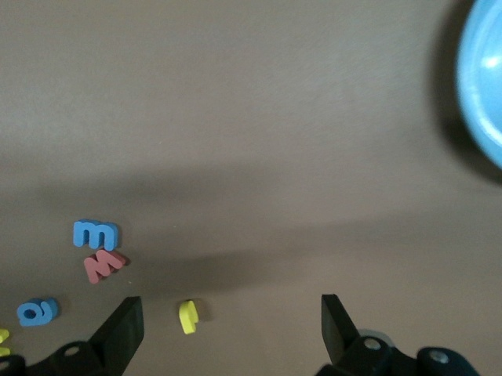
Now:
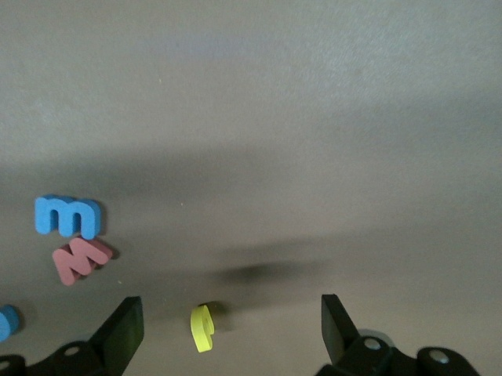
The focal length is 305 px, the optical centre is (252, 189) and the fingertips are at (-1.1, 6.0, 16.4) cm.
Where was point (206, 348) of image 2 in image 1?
[191, 331]
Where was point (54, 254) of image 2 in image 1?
[85, 261]
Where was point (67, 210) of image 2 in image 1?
[95, 230]
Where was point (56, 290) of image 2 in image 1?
[85, 287]
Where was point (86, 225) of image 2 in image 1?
[108, 240]
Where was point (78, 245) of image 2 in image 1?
[101, 255]
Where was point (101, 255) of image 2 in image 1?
[117, 262]
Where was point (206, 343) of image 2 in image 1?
[191, 328]
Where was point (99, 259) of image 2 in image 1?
[116, 265]
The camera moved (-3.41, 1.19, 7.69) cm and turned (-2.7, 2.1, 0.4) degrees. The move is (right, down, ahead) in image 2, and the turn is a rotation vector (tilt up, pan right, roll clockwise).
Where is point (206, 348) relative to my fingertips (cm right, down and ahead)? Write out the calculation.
In image 1: (191, 331)
Lens distortion: small
Corrected for the turn = (191, 331) rotated by (2.7, -2.1, -0.4) degrees = (182, 315)
Disparity in y = 315 - 348 = -33 px
Pixels from centre = 315 - 189 = 126 px
Depth = (focal length · move down - pixels from centre · move ahead) / disparity = (305 · 1.19 - 126 · 7.69) / (-33) = (362.95 - 968.94) / (-33) = -605.99 / (-33) = 18.4 cm
Right of the camera ≈ -2.8 cm
Down from the camera ≈ 9.8 cm
Offset = (right, down, depth) - fingertips = (-2.8, 9.8, 18.4) - (-1.1, 6.0, 16.4) = (-1.7, 3.8, 2.0) cm
Between the fingers? no
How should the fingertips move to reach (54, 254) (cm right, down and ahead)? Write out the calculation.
In image 1: (85, 261)
Lens distortion: small
Corrected for the turn = (85, 261) rotated by (2.7, -2.1, -0.4) degrees = (72, 249)
Disparity in x = 72 - 54 = 18 px
Pixels from centre = 72 - 252 = -180 px
Depth = (focal length · move right - pixels from centre · move ahead) / disparity = (305 · (-3.41) - (-180) · 7.69) / 18 = (-1040.05 - (-1384.2)) / 18 = 344.15 / 18 = 19.1 cm
Right of the camera ≈ -12.6 cm
Down from the camera ≈ 4.1 cm
Offset = (right, down, depth) - fingertips = (-12.6, 4.1, 19.1) - (-1.1, 6.0, 16.4) = (-11.5, -1.9, 2.7) cm
Between the fingers? no
